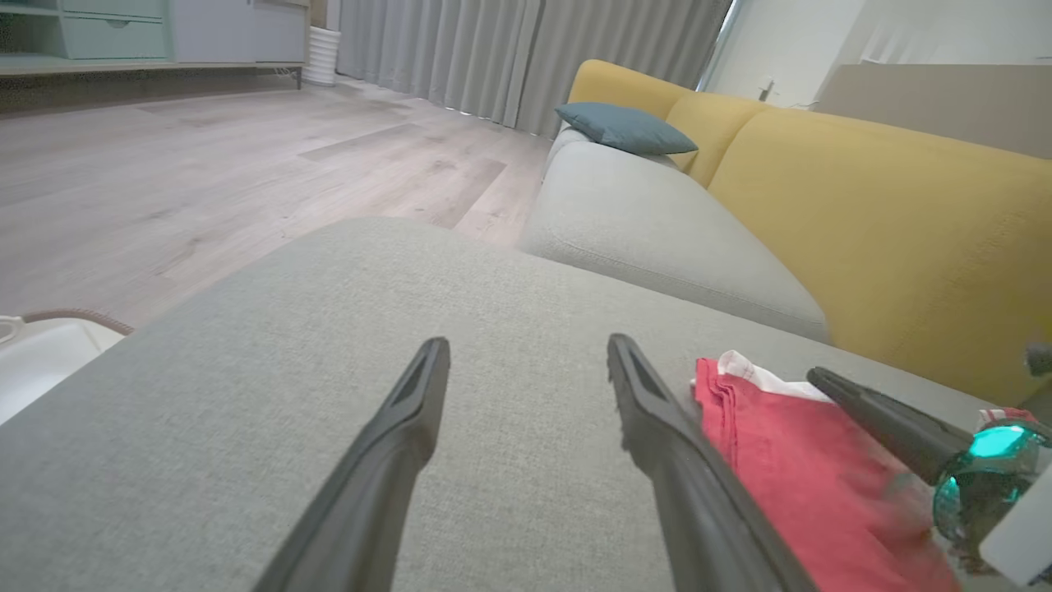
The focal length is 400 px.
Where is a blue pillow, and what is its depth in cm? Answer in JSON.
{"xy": [625, 127], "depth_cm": 159.8}
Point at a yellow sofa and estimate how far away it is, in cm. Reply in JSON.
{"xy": [864, 205], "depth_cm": 75.2}
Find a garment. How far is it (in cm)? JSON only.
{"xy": [788, 461], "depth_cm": 21.6}
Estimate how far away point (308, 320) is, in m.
0.288
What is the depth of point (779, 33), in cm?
202.7
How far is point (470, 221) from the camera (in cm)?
148.3
